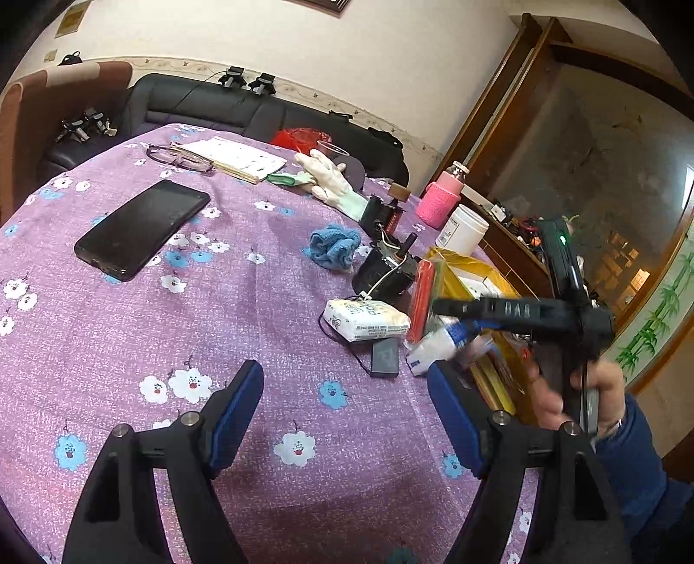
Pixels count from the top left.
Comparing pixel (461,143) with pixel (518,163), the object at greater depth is pixel (461,143).
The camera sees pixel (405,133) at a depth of 1633 mm.
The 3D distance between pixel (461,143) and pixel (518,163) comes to 416 mm.
